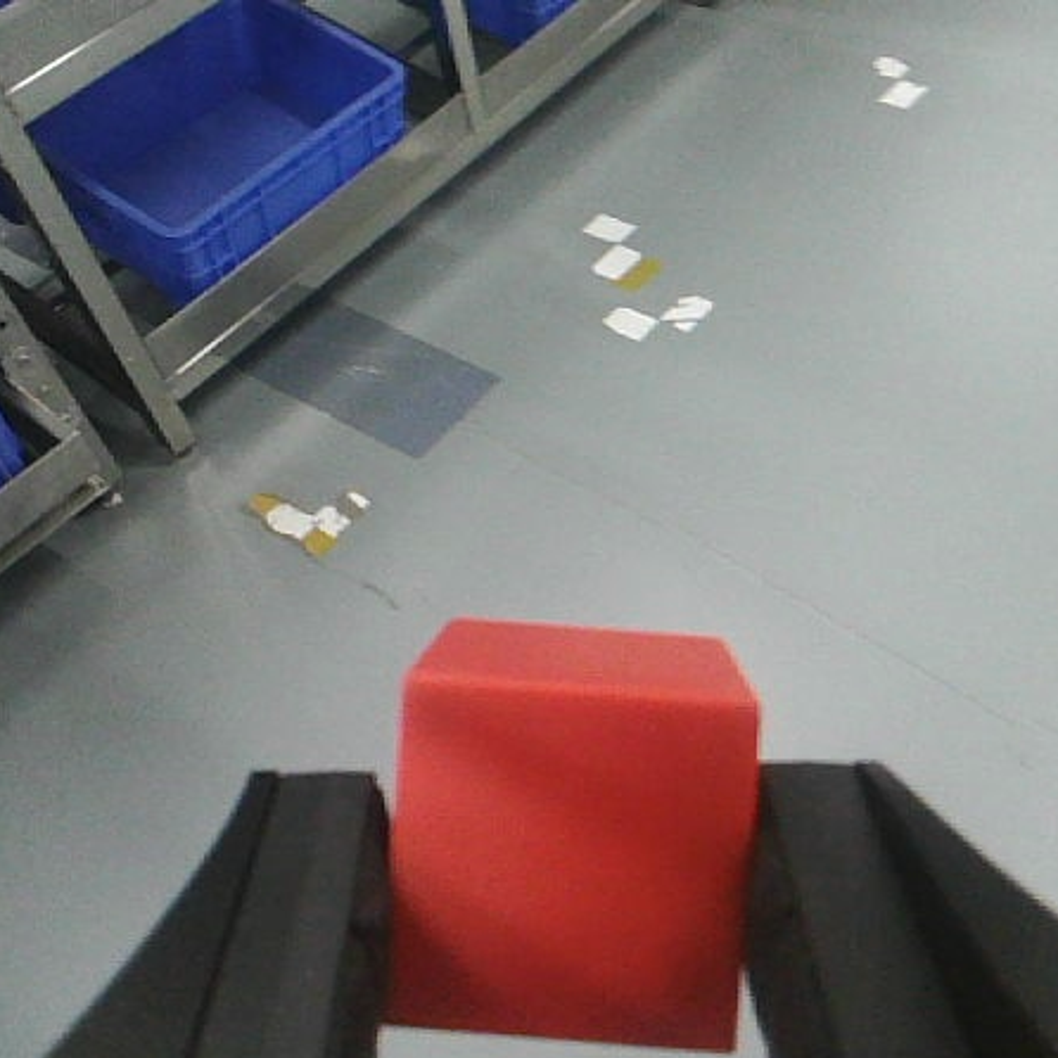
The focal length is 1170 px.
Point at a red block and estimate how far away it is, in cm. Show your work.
Position in the image: (577, 855)
Opposite edges: (557, 1040), (589, 629)
Span in pixels = sqrt((589 - 557)^2 + (1040 - 629)^2) = 412 px
Physical span ≈ 3.9 cm
Distance from the camera = focal length * physical span / span in pixels = 1170 * 3.9 / 412 = 11.1 cm
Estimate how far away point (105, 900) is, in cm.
107.4
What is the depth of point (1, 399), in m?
1.52
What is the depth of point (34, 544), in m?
1.54
